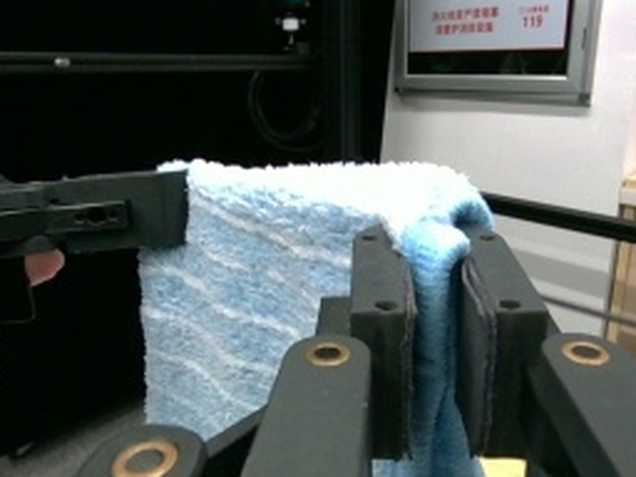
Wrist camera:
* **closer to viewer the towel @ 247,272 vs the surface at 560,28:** towel @ 247,272
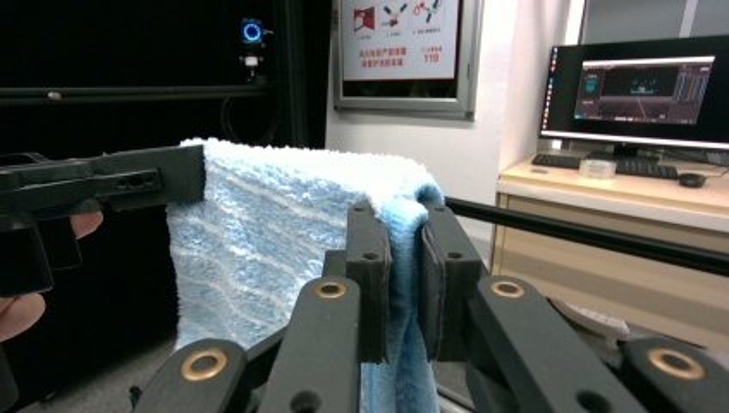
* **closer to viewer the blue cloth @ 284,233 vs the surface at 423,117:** blue cloth @ 284,233
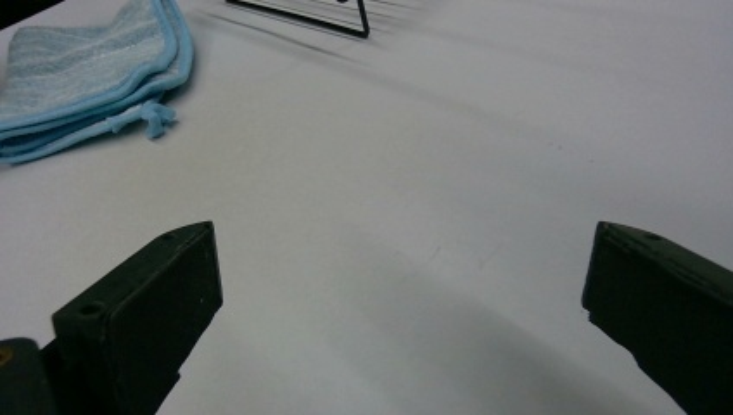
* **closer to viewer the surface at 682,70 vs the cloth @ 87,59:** surface at 682,70
